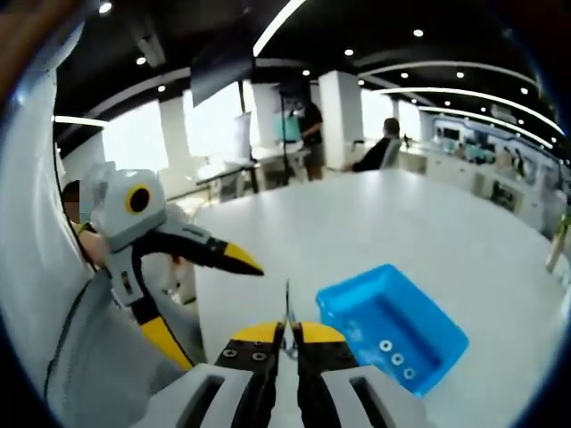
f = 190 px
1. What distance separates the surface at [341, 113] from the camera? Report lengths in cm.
338.7
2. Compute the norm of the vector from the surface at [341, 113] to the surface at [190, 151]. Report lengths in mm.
3295
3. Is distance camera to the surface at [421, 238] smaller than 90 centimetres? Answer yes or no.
Yes
